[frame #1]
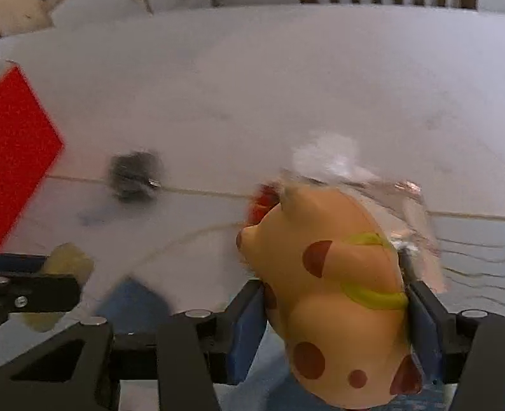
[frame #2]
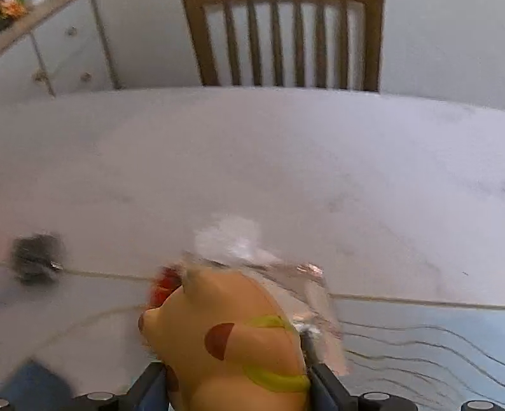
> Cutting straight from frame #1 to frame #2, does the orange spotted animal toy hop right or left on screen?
Left.
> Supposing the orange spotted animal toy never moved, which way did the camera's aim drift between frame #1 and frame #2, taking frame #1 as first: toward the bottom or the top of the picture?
The top.
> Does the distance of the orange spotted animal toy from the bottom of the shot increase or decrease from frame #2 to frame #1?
Increase.
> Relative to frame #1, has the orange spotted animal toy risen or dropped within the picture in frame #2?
Dropped.
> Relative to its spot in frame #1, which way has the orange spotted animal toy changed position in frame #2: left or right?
Left.
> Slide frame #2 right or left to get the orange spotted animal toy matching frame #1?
Right.
